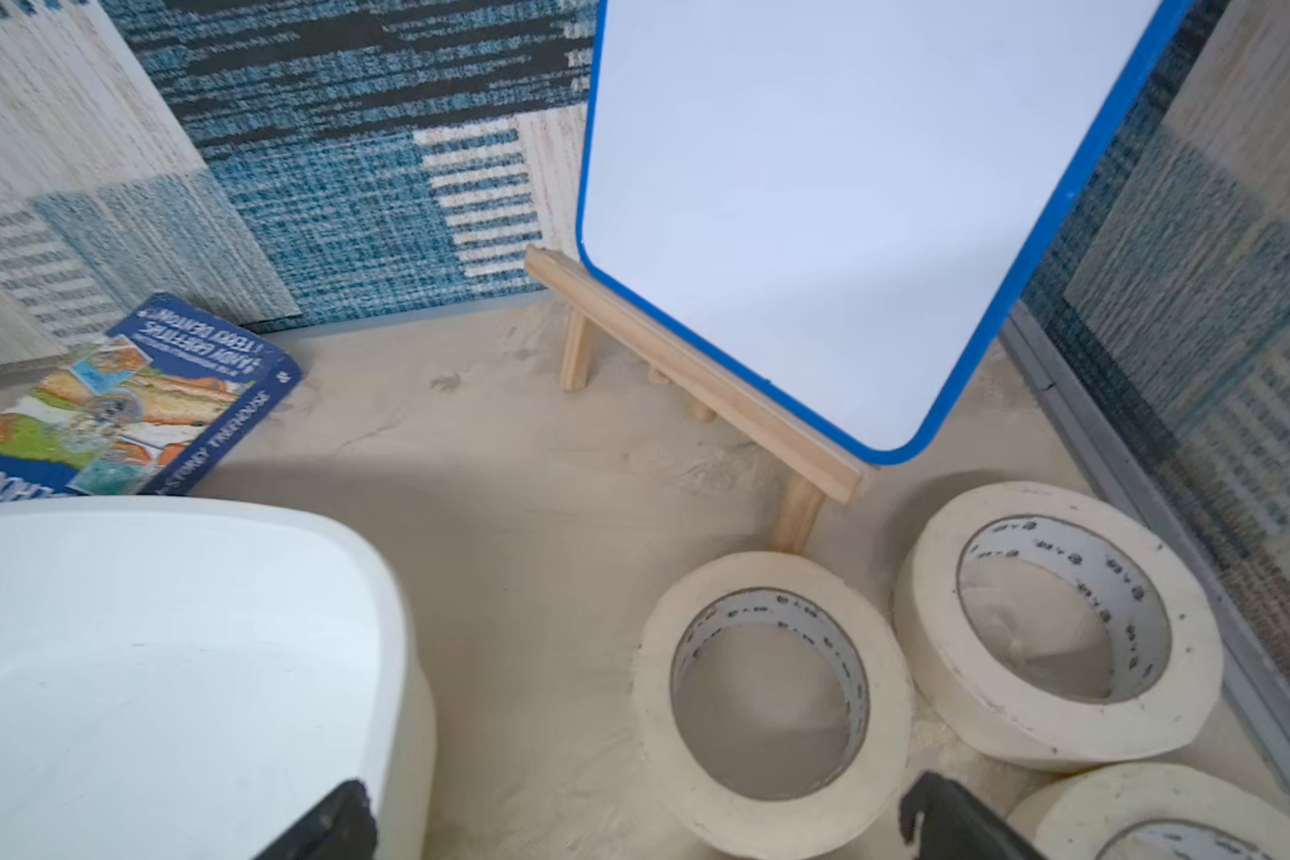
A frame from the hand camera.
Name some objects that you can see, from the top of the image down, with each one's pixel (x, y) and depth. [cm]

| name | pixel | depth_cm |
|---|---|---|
| whiteboard with blue border | [843, 208] | 20.8 |
| wooden easel | [821, 470] | 22.5 |
| masking tape roll | [1163, 682] | 21.8 |

